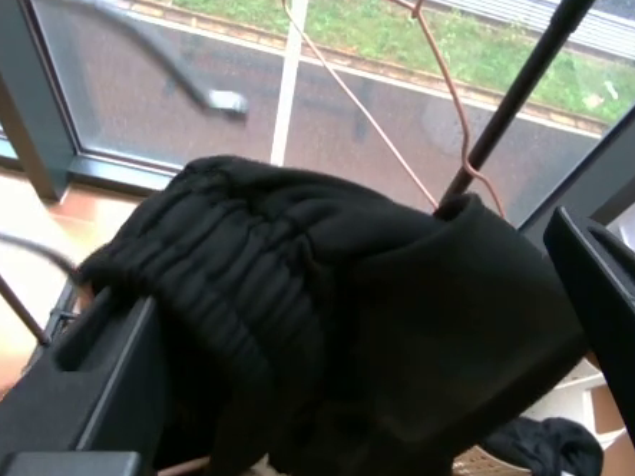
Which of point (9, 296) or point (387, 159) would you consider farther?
point (387, 159)

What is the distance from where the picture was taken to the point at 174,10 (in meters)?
1.073

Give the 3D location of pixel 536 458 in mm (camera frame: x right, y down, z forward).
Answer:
(500, 502, 1015)

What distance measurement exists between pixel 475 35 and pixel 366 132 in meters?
0.380

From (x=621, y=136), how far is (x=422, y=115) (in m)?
0.503

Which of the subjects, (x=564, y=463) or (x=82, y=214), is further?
(x=82, y=214)

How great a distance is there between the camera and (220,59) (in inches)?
45.47

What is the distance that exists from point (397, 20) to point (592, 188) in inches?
26.90

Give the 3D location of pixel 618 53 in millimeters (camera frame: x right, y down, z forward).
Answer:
(669, -410, 991)

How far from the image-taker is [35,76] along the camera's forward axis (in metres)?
1.202

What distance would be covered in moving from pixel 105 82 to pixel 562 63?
114.8cm

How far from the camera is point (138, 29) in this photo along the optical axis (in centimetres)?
112.5

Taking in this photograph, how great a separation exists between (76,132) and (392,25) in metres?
0.995

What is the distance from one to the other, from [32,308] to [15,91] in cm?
55.6

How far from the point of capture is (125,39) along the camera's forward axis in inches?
45.39

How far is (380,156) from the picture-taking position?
1.343 m

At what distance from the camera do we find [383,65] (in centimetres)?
109.9

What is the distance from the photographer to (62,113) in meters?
1.352

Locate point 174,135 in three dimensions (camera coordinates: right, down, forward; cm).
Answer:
(-41.8, -30.1, 139.5)

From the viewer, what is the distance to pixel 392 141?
50.66 inches

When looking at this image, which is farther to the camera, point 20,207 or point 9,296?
point 20,207
